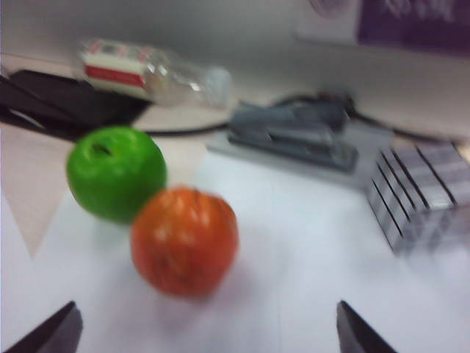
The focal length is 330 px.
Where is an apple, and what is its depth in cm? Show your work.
Position in the image: (116, 171)
Endpoints: (81, 206), (148, 135)
Apparent span = √((148 - 81)² + (206 - 135)²) = 98 px
Physical span ≈ 8.1 cm
Depth = focal length · physical span / apparent span = 330 · 8.1 / 98 = 27.3 cm
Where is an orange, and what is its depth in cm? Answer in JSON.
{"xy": [184, 240], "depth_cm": 21.0}
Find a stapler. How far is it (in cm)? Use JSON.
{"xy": [294, 137], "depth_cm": 34.1}
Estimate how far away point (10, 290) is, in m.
0.275
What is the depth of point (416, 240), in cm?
26.1
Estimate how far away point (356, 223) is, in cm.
29.3
